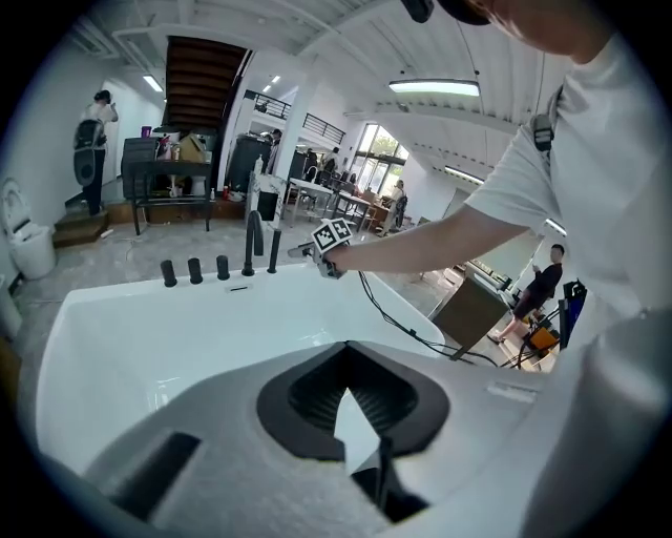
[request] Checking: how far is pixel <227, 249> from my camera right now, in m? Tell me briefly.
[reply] From the lens, pixel <227, 249> is about 1.600 m away.
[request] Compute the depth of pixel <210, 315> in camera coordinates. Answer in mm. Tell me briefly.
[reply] From the viewpoint of this photo, pixel <210, 315> is 490 mm away.
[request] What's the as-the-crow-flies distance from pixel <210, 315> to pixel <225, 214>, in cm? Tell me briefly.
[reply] distance from pixel <210, 315> to pixel <225, 214> is roughly 232.4 cm
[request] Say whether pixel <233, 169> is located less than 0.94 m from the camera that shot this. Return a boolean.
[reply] false
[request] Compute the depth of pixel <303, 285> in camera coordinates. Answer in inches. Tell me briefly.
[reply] The distance between the lens and pixel <303, 285> is 31.2 in.
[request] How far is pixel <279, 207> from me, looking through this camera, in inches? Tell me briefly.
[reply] Measured from the camera, pixel <279, 207> is 87.6 in away.
